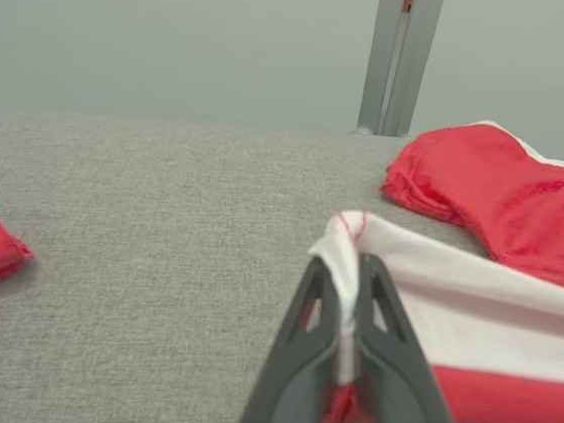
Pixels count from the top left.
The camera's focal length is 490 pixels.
<question>Estimate depth: the spot at [28, 130]. (in m) Round it. Answer in JSON.</question>
<answer>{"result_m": 0.35}</answer>
<question>Which object, the spot at [289, 52] or the spot at [423, 216], has more distance to the camera? Answer in JSON.</question>
<answer>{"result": "spot at [289, 52]"}</answer>
<question>Estimate how far from the lens the spot at [153, 255] is. (in m) Round it. Answer in JSON.</question>
<answer>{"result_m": 0.24}</answer>
<question>depth from camera for the spot at [124, 98]
(in m) Round it. Answer in JSON.</question>
<answer>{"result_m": 0.68}</answer>
<question>Compute the depth of the spot at [446, 116] in camera coordinates. (in m) Round it. Answer in JSON.</question>
<answer>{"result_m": 0.69}</answer>
<question>distance camera the spot at [134, 200]
(in m) Round it. Answer in JSON.</question>
<answer>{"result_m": 0.28}</answer>
